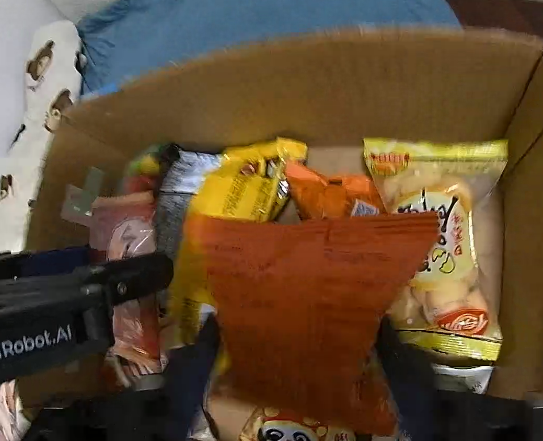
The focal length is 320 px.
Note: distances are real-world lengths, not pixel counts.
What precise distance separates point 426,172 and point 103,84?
115.1 cm

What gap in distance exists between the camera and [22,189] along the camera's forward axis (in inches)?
33.71

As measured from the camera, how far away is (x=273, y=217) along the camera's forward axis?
0.203 meters

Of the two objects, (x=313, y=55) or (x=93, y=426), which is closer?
(x=93, y=426)

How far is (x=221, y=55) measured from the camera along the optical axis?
0.152 meters

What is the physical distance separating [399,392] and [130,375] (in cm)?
19.1

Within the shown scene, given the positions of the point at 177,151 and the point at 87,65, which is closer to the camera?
the point at 177,151

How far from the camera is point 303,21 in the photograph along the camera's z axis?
0.729 metres

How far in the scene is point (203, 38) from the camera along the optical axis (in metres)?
0.844

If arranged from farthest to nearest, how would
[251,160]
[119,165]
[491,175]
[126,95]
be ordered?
1. [119,165]
2. [251,160]
3. [126,95]
4. [491,175]

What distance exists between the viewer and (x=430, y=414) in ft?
0.210

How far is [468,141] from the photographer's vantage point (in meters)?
0.172

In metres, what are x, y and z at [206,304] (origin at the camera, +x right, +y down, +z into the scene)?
(-0.042, 0.052, 0.196)

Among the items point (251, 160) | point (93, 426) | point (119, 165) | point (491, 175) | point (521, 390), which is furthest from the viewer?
point (119, 165)

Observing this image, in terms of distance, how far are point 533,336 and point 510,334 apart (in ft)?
0.081

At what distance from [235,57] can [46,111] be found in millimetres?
1155

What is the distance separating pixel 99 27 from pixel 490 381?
1.640m

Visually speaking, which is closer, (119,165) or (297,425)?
(297,425)

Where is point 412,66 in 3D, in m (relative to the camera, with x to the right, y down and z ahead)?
(0.066, -0.075, 0.131)

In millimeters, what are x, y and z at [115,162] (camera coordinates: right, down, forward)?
(-147, -55, 275)

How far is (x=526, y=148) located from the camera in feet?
0.421

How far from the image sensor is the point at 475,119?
5.99 inches

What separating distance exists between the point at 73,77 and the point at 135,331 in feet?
3.905
